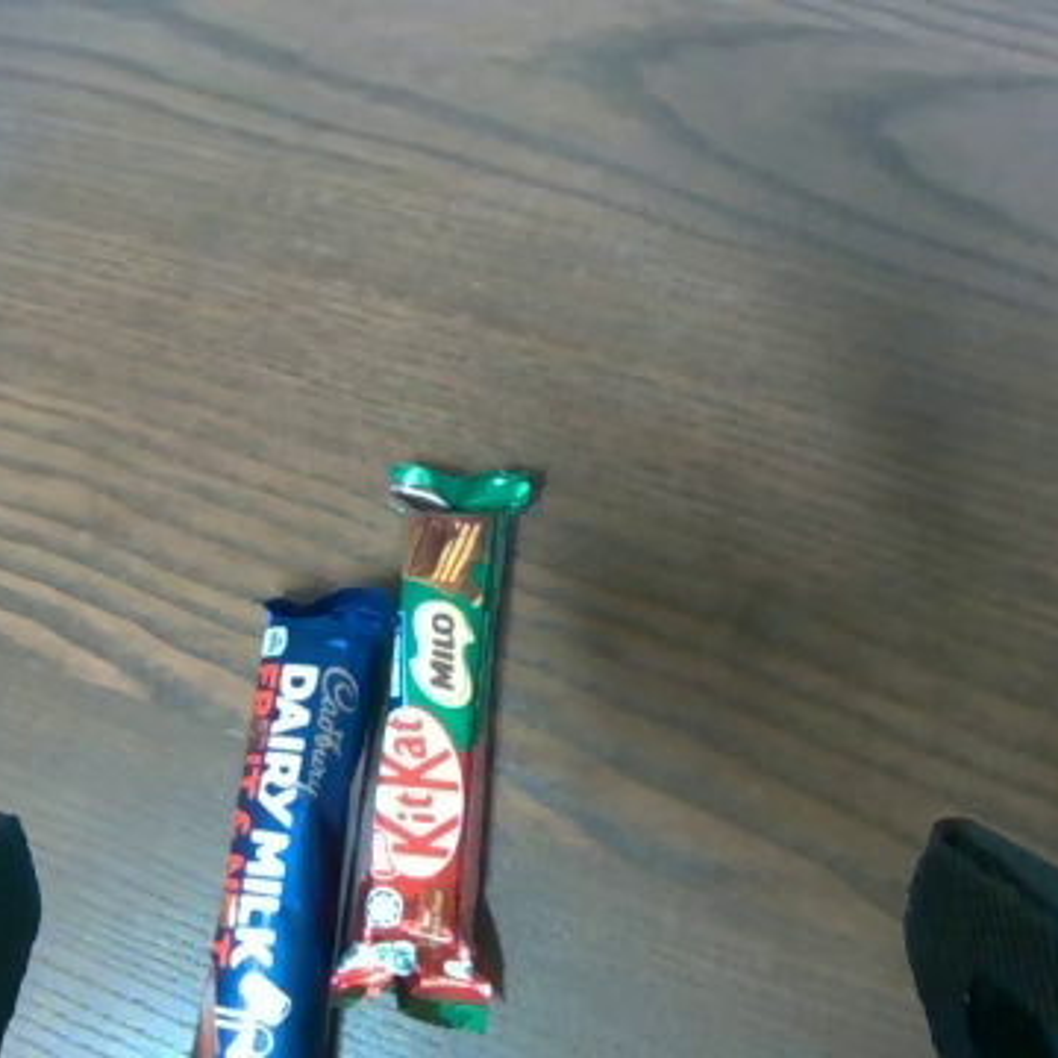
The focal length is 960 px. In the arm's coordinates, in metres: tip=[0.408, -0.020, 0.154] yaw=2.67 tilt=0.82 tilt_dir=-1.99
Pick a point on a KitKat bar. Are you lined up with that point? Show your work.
KitKat bar: at (418, 891)
Going straight down, the gripper lands at: (493, 880)
Gap right in the image ≈ -0.017 m
Gap up in the image ≈ -0.003 m
Image right, in the arm's axes = (cos(yaw), sin(yaw)) = (cos(2.67), sin(2.67)) = (-0.891, 0.454)
Image up, in the arm's axes = (-sin(yaw), cos(yaw)) = (-0.454, -0.891)
Move = gap right · image right + gap up · image up = -0.017 · (-0.891, 0.454) + (-0.003) · (-0.454, -0.891) = (0.017, -0.005) m
New position = tip + move = (0.408, -0.020) + (0.017, -0.005) = (0.425, -0.025) m
Length of the move = √(0.017² + (-0.005)²) = 0.018 m
Lined up (within 0.02 m)? 0.018 < 0.02, so yes
